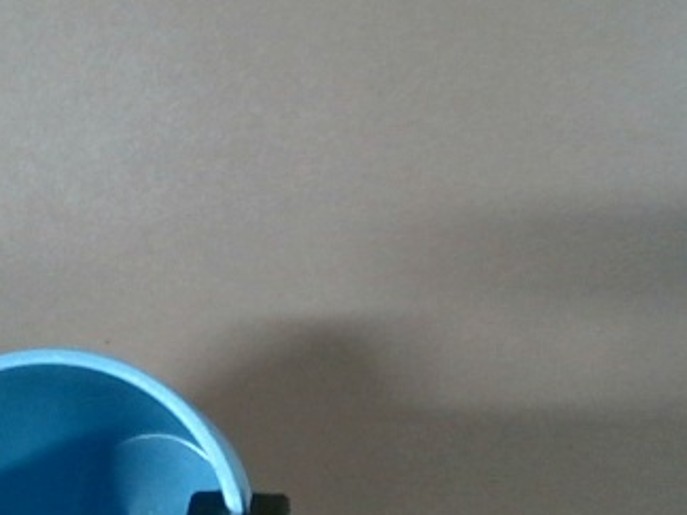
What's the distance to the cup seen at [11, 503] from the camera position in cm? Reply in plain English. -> That's 18.6 cm.
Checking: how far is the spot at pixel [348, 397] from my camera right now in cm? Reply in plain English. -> The depth is 26.8 cm.
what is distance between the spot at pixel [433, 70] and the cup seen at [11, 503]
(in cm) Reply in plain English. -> roughly 17.2 cm
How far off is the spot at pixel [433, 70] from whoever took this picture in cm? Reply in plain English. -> About 25.8 cm.
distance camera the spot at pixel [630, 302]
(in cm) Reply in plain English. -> The camera is 26.1 cm from the spot at pixel [630, 302].
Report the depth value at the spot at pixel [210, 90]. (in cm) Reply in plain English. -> I'd estimate 26.1 cm.
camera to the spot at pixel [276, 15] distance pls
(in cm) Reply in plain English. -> 25.8 cm or so.
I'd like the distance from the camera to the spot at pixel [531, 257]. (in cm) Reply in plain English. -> The spot at pixel [531, 257] sits about 26.1 cm away.
